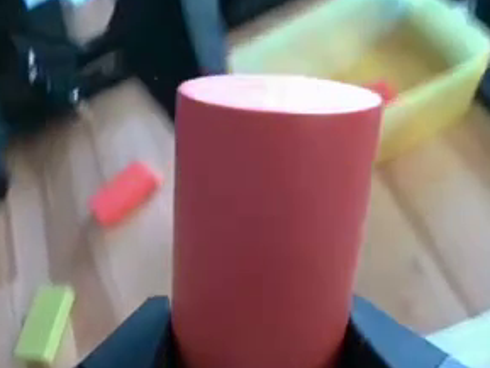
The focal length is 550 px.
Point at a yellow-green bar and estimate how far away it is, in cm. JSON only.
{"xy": [51, 306], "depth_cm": 44.2}
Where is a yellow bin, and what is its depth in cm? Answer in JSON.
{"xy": [390, 34], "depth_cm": 48.0}
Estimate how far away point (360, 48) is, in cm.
48.5
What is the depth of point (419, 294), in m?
0.370
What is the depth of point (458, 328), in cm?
34.8
